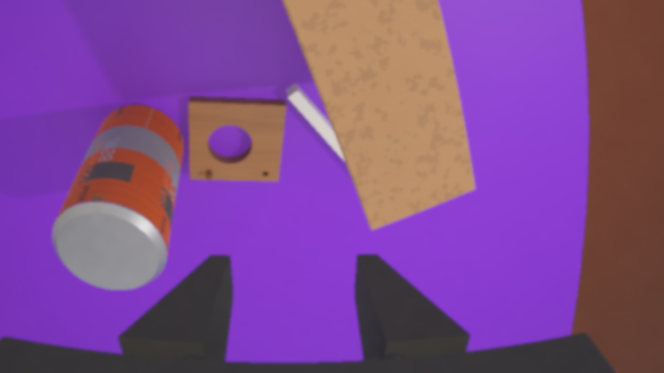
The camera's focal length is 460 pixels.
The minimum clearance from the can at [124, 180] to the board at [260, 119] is 4 millimeters.
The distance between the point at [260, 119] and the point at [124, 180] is 117 millimeters.
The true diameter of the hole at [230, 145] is 33 millimeters.
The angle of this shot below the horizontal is 52°.
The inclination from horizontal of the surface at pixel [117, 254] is 0°.
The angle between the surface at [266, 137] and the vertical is 90°.
